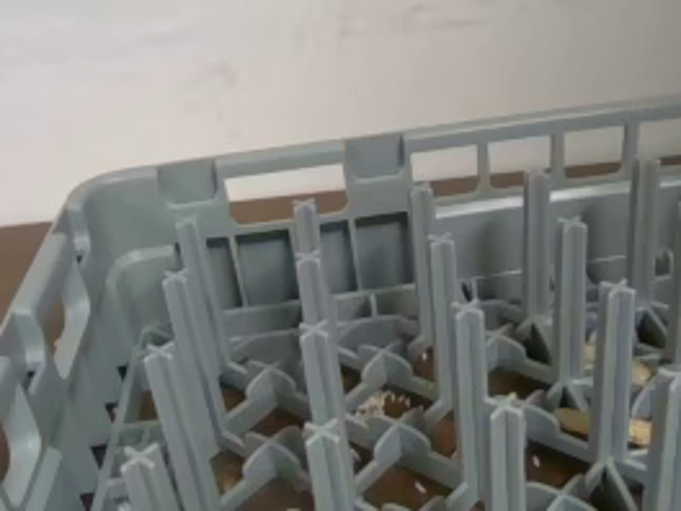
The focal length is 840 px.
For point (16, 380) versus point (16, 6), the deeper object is point (16, 6).
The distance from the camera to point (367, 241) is 45 centimeters.
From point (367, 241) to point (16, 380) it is 21 centimeters.
